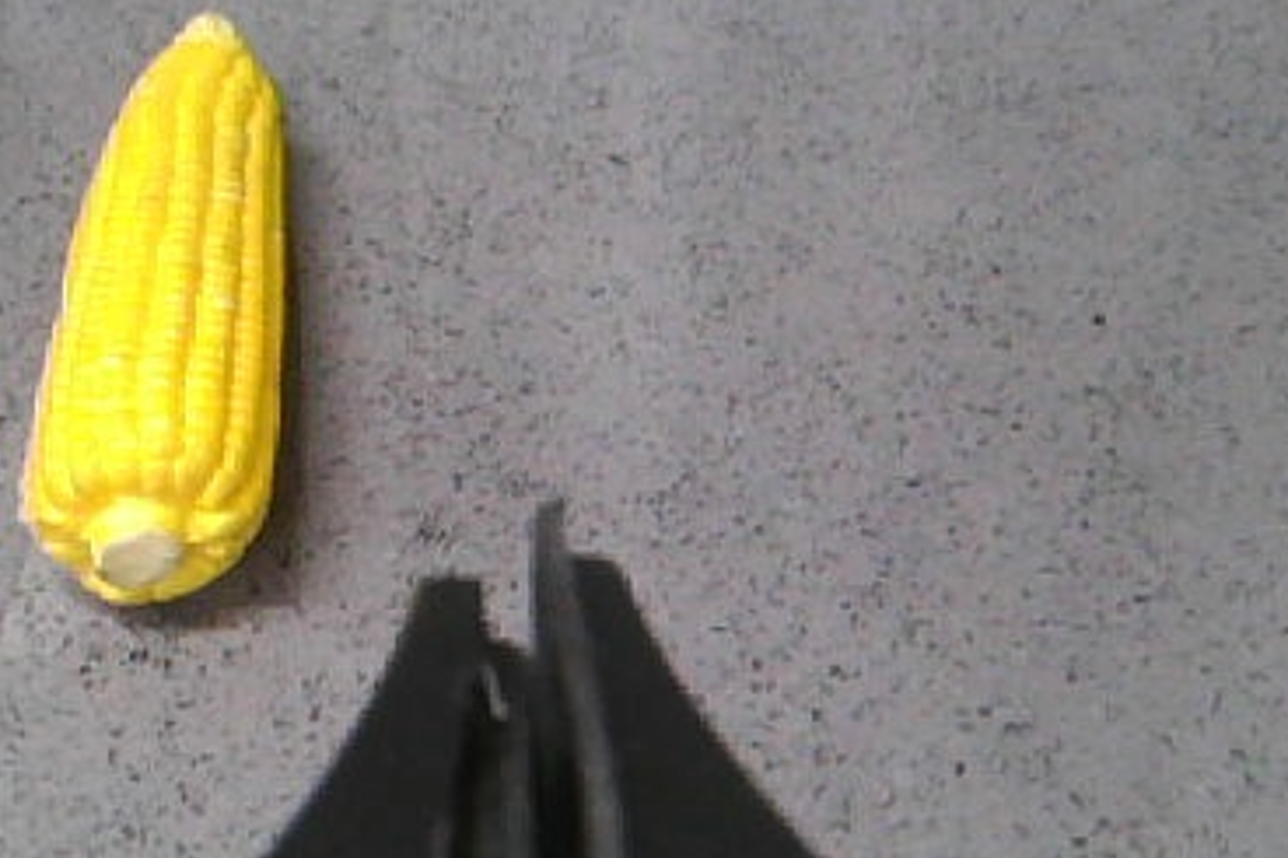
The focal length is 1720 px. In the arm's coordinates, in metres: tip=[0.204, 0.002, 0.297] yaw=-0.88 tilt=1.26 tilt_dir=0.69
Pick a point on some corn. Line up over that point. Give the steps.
Corn: pixel (162, 379)
Going straight down, the gripper lands: below the image
Gap right in the image ≈ -0.071 m
Gap up in the image ≈ 0.170 m
Image right, in the arm's axes = (cos(yaw), sin(yaw)) = (cos(-0.88), sin(-0.88)) = (0.637, -0.771)
Image up, in the arm's axes = (-sin(yaw), cos(yaw)) = (0.771, 0.637)
Move = gap right × image right + gap up × image up = -0.071 × (0.637, -0.771) + 0.170 × (0.771, 0.637) = (0.086, 0.163) m
New position = tip + move = (0.204, 0.002) + (0.086, 0.163) = (0.290, 0.165) m
Distance to move = √(0.086² + 0.163²) = 0.184 m
Lined up before the move (within 0.02 m)? 0.184 ≥ 0.02, so no
